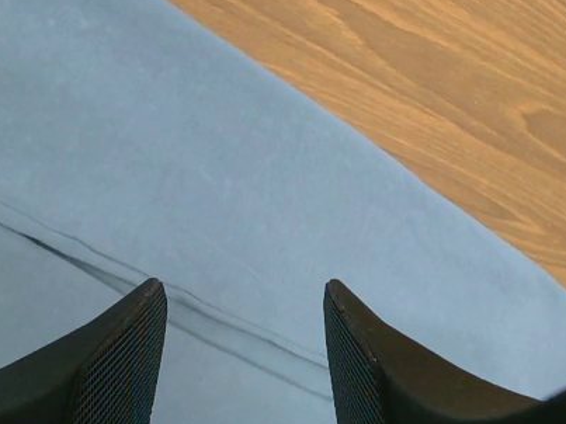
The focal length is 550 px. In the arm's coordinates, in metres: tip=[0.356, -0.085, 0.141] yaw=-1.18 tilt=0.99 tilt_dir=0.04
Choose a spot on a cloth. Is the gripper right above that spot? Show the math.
Cloth: at (41, 142)
Spot straight below the gripper: (130, 269)
Gap right in the image: about -0.040 m
Gap up in the image: about 0.057 m
Image right, in the arm's axes = (cos(yaw), sin(yaw)) = (cos(-1.18), sin(-1.18)) = (0.381, -0.925)
Image up, in the arm's axes = (-sin(yaw), cos(yaw)) = (0.925, 0.381)
Move = gap right * image right + gap up * image up = -0.040 * (0.381, -0.925) + 0.057 * (0.925, 0.381) = (0.037, 0.059) m
Target = tip + move = (0.356, -0.085) + (0.037, 0.059) = (0.393, -0.026) m
Length of the move = sqrt(0.037^2 + 0.059^2) = 0.070 m
Lined up (within 0.02 m)? 0.070 >= 0.02, so no
